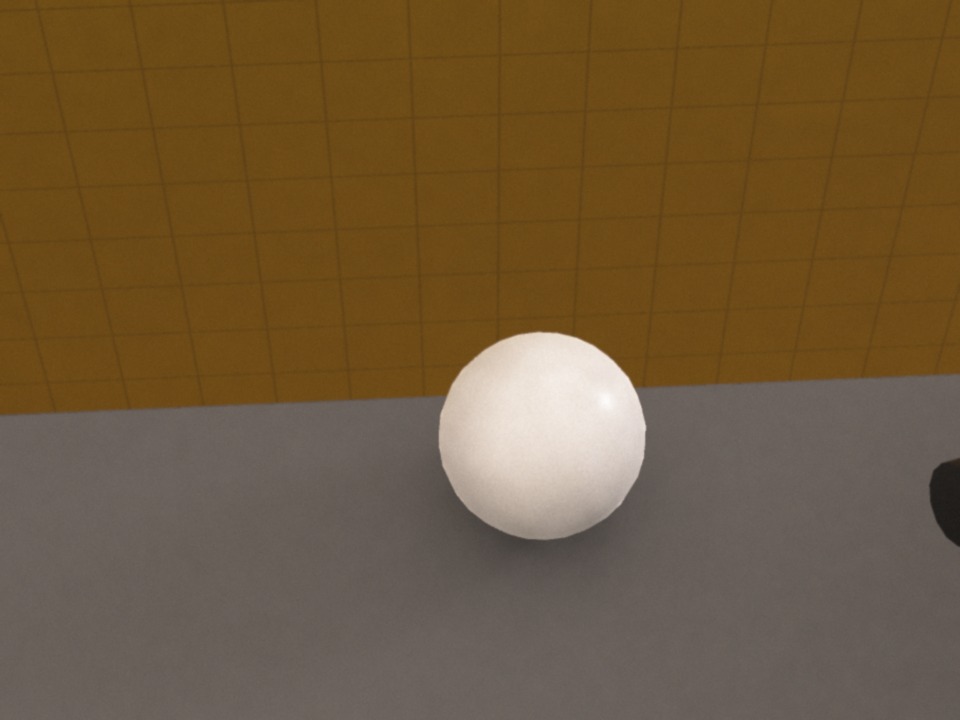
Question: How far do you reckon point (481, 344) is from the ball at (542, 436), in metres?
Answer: 0.66

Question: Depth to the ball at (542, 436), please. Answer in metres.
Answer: 0.64

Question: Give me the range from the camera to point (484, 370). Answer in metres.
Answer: 0.66

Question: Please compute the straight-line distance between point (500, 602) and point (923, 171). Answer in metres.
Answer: 0.60

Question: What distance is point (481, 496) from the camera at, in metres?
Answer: 0.66

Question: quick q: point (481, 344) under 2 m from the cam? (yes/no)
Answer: yes

